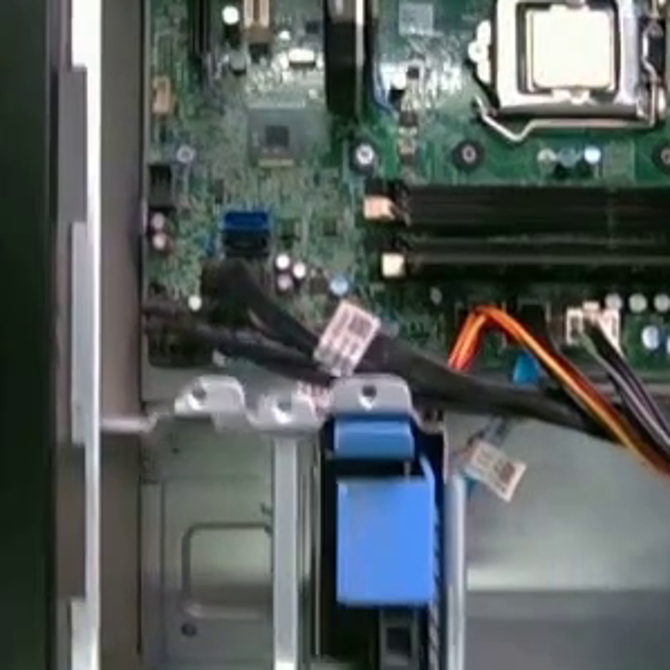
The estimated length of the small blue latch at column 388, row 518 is 40 millimetres.
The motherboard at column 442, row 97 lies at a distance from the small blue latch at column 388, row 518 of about 203 millimetres.
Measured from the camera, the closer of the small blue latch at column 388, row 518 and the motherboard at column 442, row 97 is the small blue latch.
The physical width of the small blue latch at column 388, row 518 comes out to 22 millimetres.
